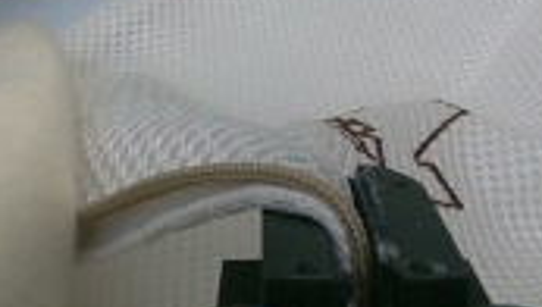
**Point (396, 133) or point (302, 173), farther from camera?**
Point (396, 133).

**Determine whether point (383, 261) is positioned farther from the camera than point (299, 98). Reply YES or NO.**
NO.

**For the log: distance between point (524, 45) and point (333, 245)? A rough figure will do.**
~171 millimetres.

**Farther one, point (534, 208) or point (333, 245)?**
Point (534, 208).

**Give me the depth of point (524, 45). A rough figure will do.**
~233 millimetres.

